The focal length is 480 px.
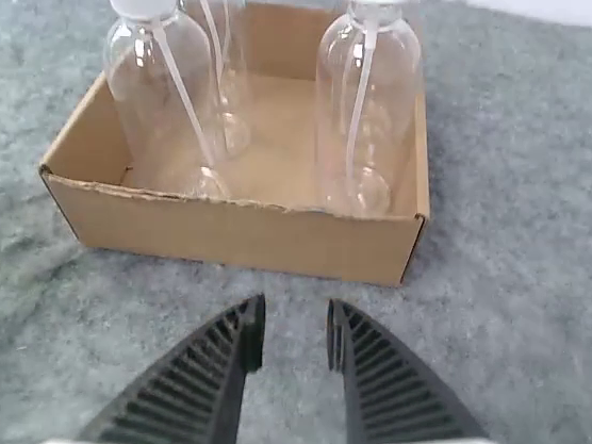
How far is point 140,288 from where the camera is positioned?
0.226 meters

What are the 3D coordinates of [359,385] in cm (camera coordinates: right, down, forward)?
(1.3, 3.3, 9.5)

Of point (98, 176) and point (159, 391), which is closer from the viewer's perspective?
point (159, 391)

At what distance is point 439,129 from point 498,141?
36 mm

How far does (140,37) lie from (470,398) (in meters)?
0.190

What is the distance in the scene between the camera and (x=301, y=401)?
0.193 m

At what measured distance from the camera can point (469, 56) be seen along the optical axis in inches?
13.61

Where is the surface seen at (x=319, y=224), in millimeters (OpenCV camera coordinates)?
(10, 1, 200)

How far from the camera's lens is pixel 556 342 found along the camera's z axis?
8.31 inches

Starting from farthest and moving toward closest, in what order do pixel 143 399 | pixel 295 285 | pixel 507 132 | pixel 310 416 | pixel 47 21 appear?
pixel 47 21 > pixel 507 132 > pixel 295 285 > pixel 310 416 > pixel 143 399

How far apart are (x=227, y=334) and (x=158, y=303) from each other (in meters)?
0.118

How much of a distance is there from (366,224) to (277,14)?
0.525 feet

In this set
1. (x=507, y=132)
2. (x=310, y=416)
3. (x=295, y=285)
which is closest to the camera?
(x=310, y=416)

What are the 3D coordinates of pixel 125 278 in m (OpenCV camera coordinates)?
(-0.080, 0.026, 0.229)

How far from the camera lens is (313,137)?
0.288 metres

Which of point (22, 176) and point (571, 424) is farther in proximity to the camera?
point (22, 176)

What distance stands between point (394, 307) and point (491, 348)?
1.77 inches

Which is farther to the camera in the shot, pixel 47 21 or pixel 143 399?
pixel 47 21

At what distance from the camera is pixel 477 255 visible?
0.241 meters

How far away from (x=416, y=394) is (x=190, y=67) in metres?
0.154

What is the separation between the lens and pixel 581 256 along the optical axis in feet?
0.789

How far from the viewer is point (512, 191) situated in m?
0.265

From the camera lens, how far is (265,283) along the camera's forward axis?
228mm
